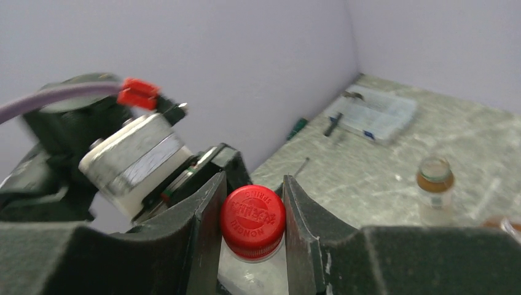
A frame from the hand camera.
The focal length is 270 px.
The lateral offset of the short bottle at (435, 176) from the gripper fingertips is 258 mm right.
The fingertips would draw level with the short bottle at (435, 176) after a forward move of 138 mm.
